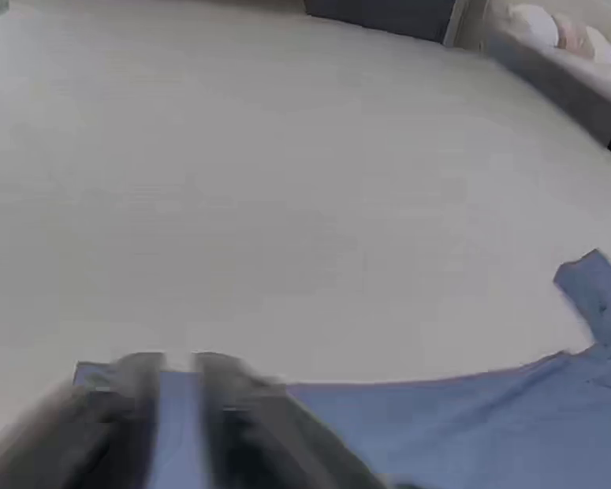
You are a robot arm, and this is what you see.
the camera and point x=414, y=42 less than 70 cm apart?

no

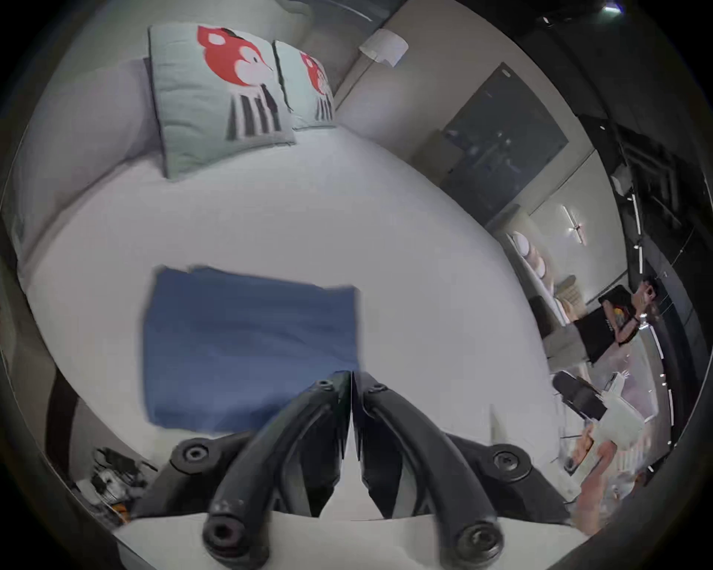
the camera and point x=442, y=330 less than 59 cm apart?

yes

